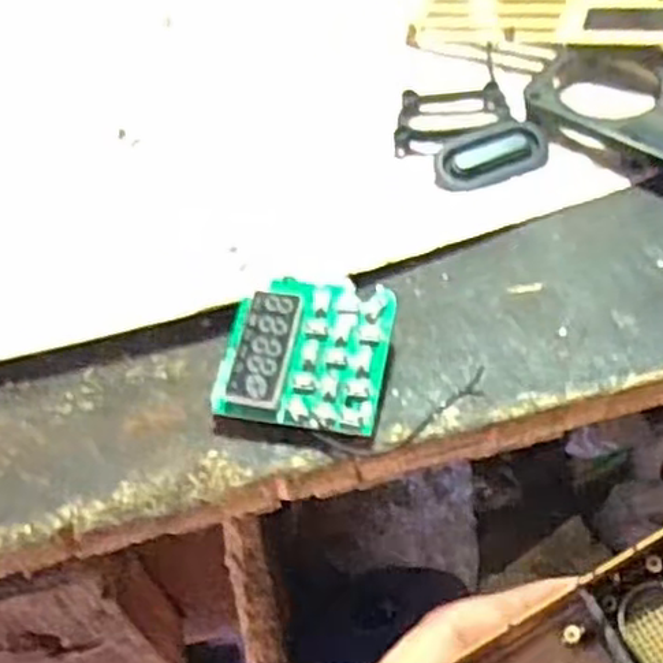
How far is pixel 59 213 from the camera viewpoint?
0.31 metres

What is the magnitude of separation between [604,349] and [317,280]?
8.4 cm

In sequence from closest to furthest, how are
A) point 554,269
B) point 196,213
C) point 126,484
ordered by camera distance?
point 126,484 → point 554,269 → point 196,213

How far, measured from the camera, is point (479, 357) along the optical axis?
0.833 ft

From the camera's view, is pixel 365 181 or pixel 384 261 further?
pixel 365 181

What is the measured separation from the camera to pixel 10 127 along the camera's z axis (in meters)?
0.34

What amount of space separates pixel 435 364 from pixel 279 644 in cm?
11.7

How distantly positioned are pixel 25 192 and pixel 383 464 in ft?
0.54

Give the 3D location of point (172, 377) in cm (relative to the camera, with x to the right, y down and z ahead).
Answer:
(-4.6, 1.3, 26.1)

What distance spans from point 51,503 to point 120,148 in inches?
5.51

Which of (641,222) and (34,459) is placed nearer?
(34,459)

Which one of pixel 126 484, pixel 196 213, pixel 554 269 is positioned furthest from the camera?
pixel 196 213

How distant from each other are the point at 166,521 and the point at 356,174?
0.433 ft

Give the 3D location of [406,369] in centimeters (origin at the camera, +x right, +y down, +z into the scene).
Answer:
(2.1, 1.1, 25.5)

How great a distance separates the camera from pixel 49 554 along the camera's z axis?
0.24 m

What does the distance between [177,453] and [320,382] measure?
0.144 ft

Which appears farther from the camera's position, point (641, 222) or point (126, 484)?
point (641, 222)

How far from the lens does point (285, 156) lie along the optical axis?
312 mm

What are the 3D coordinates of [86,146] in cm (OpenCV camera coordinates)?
(-8.8, -6.7, 32.7)

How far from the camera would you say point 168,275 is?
11.08 inches

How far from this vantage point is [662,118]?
290 mm

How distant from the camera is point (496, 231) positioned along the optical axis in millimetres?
280

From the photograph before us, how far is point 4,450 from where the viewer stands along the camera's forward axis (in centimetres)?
25.2
